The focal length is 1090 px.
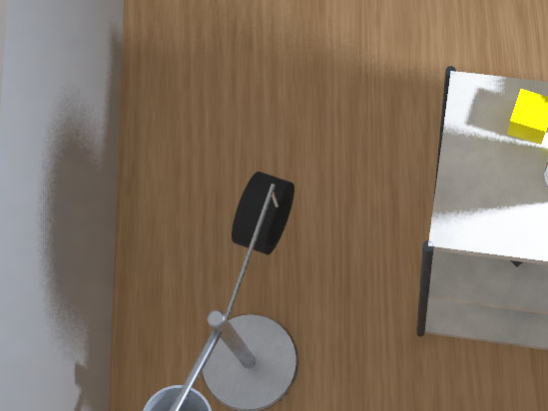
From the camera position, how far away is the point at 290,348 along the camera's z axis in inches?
61.68

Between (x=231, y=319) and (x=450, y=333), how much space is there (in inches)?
12.46

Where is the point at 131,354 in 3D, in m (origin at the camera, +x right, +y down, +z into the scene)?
(-0.208, 0.217, 1.604)

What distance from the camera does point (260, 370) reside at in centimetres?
156.2

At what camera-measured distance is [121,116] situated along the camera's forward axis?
1.72m

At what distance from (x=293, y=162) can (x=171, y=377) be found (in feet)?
1.22

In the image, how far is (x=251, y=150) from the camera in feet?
5.52

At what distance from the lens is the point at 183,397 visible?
4.098ft

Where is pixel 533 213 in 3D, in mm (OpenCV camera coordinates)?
(270, 9, 1130)

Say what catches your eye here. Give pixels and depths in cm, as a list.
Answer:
- block (531,117): 112.2 cm

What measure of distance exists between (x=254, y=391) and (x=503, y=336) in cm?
36.2

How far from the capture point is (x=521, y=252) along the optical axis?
3.669 ft

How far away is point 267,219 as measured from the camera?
1.41 m

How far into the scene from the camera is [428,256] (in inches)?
45.33

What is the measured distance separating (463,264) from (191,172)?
1.668ft
